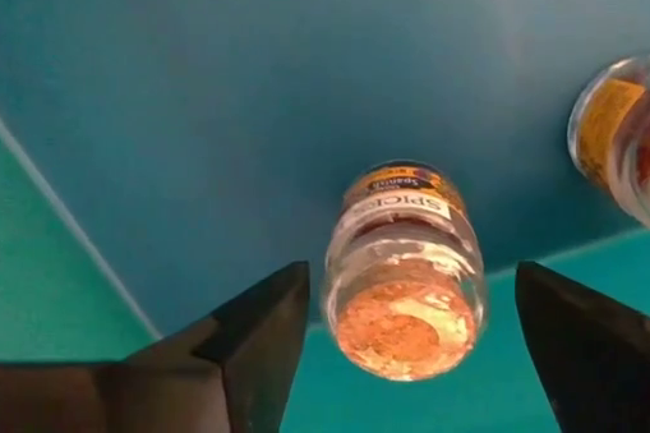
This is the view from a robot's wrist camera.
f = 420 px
Would the robot find the small round jar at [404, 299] too wide for its fingers, which open to 3 in?
[A] Yes
[B] No
B
Work out the camera-relative left/right, up/down and forward/back move that takes the small round jar at [404, 299] to the spot where the cork lid at [406, 328] is.
0.0 in to the right, 0.3 in down, 0.1 in forward
